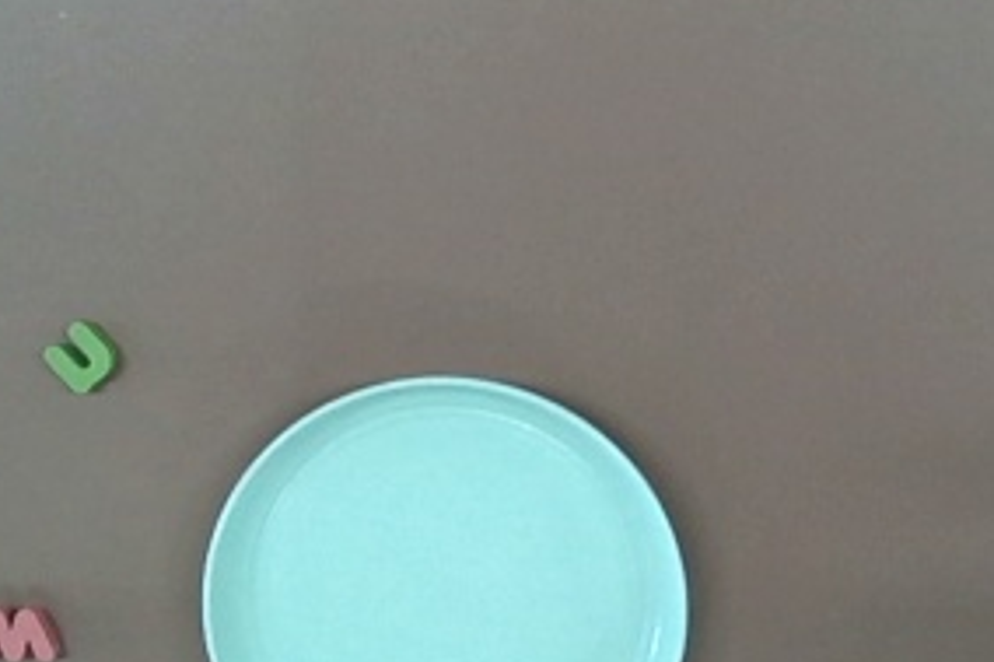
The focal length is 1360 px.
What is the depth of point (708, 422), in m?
0.565
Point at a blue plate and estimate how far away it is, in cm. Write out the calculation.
Location: (442, 565)
Edge pixels: (204, 607), (684, 607)
Size in pixels = 684 − 204 = 480 px
Physical size ≈ 19.7 cm
Distance = focal length × physical size / size in pixels = 1360 × 19.7 / 480 = 55.8 cm
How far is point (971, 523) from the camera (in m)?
0.570
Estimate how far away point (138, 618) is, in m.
0.583
